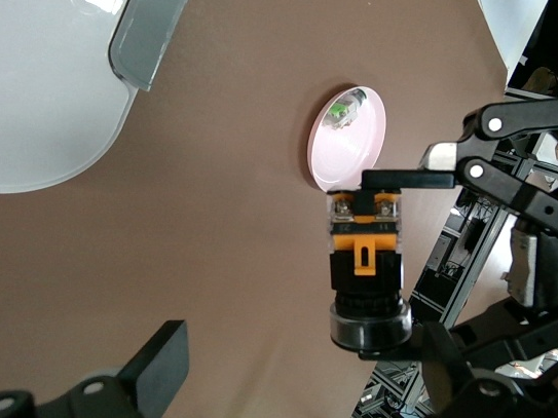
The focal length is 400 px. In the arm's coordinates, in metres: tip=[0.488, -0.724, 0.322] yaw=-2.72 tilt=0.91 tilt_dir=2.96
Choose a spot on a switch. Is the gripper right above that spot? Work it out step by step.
Switch: pixel (364, 261)
Spot straight below the gripper: (52, 137)
Offset right in the picture ≈ 0.043 m
Offset up in the picture ≈ 0.015 m, after correcting for the viewing angle (in raw pixels, the point is below the landing spot)
Picture right, in the arm's axes = (cos(yaw), sin(yaw)) = (cos(-2.72), sin(-2.72)) = (-0.912, -0.409)
Picture up, in the arm's axes = (-sin(yaw), cos(yaw)) = (0.409, -0.912)
Move = offset right × picture right + offset up × picture up = 0.043 × (-0.912, -0.409) + 0.015 × (0.409, -0.912) = (-0.033, -0.031) m
Target = tip + move = (0.488, -0.724) + (-0.033, -0.031) = (0.455, -0.755) m
Distance to move = √((-0.033)² + (-0.031)²) = 0.045 m
Lined up (within 0.02 m)? 0.045 ≥ 0.02, so no
